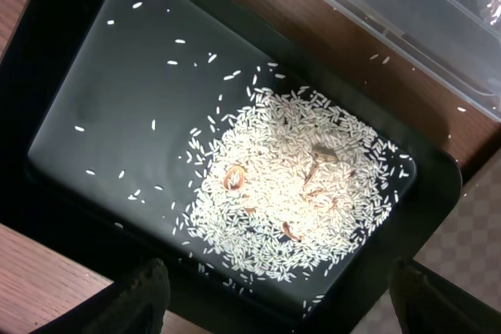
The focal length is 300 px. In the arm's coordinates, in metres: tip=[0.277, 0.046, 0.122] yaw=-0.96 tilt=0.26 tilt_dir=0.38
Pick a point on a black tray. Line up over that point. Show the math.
Black tray: at (121, 70)
Where the gripper would land: (264, 179)
Offset right in the image ≈ -0.098 m
Offset up in the image ≈ 0.075 m
Image right, in the arm's axes = (cos(yaw), sin(yaw)) = (cos(-0.96), sin(-0.96)) = (0.574, -0.819)
Image up, in the arm's axes = (-sin(yaw), cos(yaw)) = (0.819, 0.574)
Move = offset right * image right + offset up * image up = -0.098 * (0.574, -0.819) + 0.075 * (0.819, 0.574) = (0.005, 0.123) m
Goal = tip + move = (0.277, 0.046) + (0.005, 0.123) = (0.282, 0.169) m
Length of the move = sqrt(0.005^2 + 0.123^2) = 0.123 m
Lined up before the move (within 0.02 m)? 0.123 >= 0.02, so no
